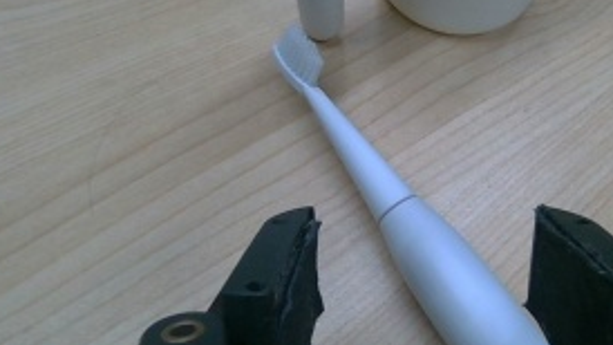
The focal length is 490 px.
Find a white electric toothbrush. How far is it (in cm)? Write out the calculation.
Location: (459, 319)
Edges: (416, 301), (474, 256)
Apparent size = √((474 − 416)² + (301 − 256)²) = 73 px
Real size ≈ 2.3 cm
Distance = focal length × real size / apparent size = 490 × 2.3 / 73 = 15.4 cm
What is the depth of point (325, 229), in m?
0.17
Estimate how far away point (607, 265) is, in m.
0.08
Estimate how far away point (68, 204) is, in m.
0.17
